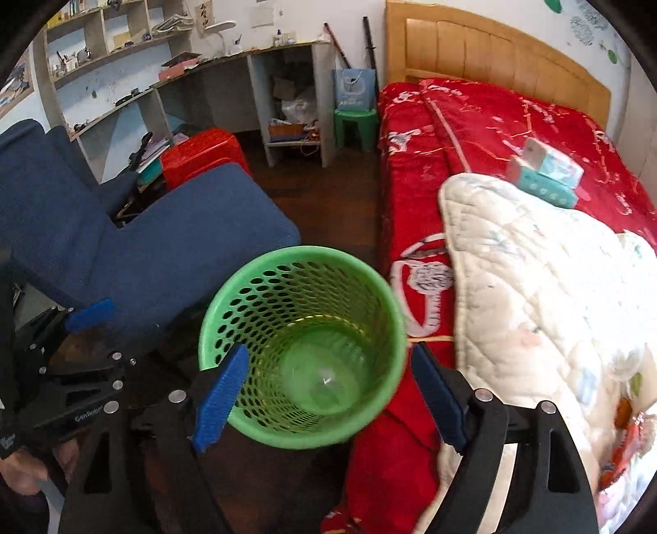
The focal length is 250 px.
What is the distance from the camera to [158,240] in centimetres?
45.6

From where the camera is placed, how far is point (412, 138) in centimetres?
64.2

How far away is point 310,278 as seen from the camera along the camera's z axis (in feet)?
1.326

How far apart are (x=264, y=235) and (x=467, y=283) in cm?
33.2

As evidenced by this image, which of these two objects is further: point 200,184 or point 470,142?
point 200,184

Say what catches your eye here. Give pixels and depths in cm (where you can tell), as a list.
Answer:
- white quilt (546, 287)
- clear plastic cup (324, 382)
- red wrapper (626, 431)
- green trash basket (302, 347): 53.3 cm
- tissue packs (548, 170)

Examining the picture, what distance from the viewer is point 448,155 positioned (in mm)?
476

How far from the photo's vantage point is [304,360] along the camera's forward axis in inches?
20.43

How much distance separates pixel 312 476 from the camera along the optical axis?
0.521 meters

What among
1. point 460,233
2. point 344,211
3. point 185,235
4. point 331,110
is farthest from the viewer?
point 331,110

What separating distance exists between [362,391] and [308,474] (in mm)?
325

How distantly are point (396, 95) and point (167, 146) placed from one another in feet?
4.905

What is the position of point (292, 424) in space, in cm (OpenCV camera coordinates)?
(-5.0, 20.4, 31.0)

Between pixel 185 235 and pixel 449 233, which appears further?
pixel 185 235

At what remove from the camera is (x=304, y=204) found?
1201mm

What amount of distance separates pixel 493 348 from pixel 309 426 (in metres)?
0.249

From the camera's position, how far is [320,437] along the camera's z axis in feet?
0.762

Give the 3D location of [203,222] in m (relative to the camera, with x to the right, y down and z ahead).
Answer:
(-0.257, -0.117, 0.470)
